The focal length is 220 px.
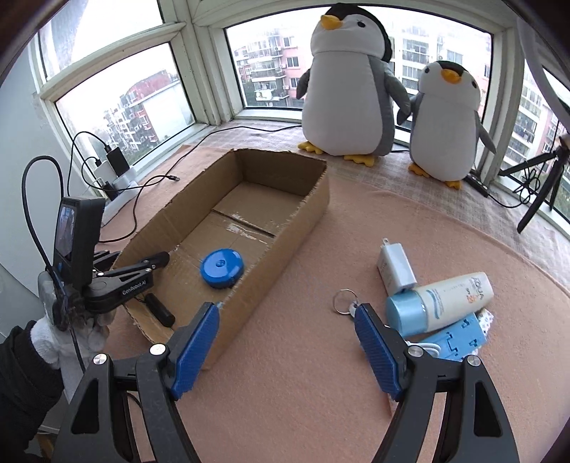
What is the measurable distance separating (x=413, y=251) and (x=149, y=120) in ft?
2.22

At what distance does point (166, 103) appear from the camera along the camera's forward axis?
463 millimetres

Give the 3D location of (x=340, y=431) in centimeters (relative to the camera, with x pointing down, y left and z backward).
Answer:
(15.9, -4.7, -13.7)

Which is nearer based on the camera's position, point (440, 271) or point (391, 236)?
point (440, 271)

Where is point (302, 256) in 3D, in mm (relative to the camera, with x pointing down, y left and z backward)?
(10, -18, -252)

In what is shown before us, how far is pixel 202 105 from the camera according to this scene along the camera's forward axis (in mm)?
526

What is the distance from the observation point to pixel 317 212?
0.26 m

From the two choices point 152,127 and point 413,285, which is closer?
point 413,285

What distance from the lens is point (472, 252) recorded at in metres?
0.21

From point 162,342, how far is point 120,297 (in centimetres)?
5.8

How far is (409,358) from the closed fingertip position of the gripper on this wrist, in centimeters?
7.9

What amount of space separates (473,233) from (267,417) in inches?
13.51

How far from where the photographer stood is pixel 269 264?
196 millimetres

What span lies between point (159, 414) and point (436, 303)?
0.21m

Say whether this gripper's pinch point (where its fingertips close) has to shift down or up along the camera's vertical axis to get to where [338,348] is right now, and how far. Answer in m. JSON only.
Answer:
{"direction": "down", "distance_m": 0.057}

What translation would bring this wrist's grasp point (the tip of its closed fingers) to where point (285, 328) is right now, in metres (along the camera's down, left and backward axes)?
(0.042, 0.001, -0.076)

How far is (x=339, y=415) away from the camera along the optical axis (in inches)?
5.78

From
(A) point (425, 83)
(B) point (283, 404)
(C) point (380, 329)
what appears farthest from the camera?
(A) point (425, 83)

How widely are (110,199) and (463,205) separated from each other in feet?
2.28

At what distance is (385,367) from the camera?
0.07m

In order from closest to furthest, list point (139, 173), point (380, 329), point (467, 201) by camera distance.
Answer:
point (380, 329)
point (467, 201)
point (139, 173)

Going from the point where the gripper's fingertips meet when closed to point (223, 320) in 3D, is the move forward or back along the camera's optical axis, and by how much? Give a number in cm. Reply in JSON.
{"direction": "forward", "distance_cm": 3.6}

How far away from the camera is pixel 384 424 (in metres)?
0.13

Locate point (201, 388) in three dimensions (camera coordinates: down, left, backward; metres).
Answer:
(0.139, 0.085, -0.175)

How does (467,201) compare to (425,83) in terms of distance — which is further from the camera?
(467,201)

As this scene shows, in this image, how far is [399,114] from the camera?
0.29m
